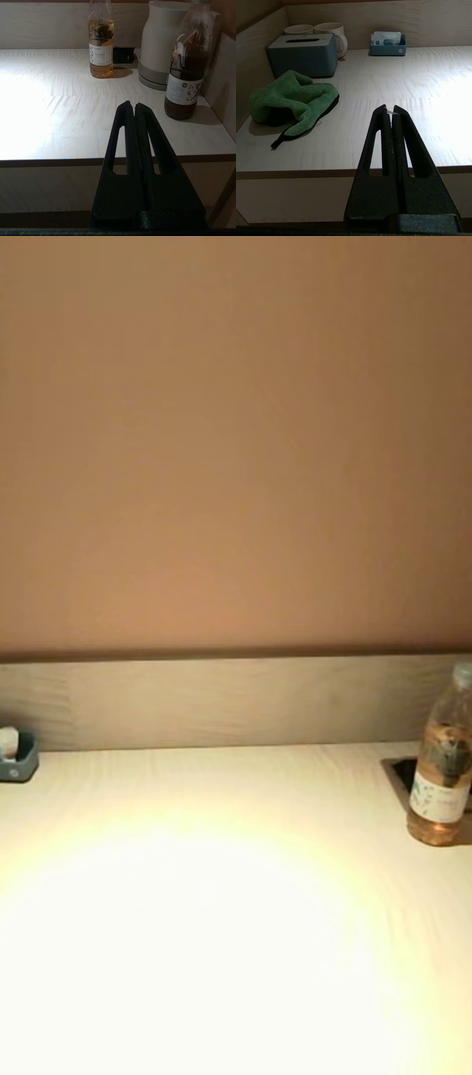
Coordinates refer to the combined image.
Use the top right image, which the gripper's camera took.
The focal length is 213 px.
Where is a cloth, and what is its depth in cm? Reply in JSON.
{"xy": [294, 98], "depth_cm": 42.4}
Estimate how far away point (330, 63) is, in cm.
56.4
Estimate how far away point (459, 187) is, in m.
0.367
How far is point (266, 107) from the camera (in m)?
0.394
